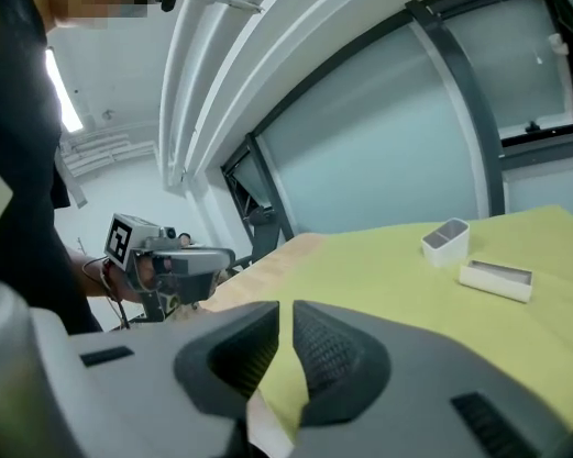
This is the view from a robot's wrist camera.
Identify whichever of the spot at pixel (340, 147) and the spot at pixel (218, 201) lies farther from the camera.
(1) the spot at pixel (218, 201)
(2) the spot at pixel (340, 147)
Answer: 1
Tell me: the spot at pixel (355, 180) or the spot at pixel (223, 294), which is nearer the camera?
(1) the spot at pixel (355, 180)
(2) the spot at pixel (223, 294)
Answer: 2
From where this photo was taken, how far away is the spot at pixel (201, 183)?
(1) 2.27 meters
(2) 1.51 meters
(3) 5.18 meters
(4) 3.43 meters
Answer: 1
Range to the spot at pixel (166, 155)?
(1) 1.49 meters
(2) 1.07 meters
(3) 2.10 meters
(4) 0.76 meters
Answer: 1
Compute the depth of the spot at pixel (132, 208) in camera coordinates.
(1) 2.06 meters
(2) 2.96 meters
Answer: 1
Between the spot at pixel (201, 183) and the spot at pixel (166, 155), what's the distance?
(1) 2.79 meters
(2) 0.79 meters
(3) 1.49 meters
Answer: 2
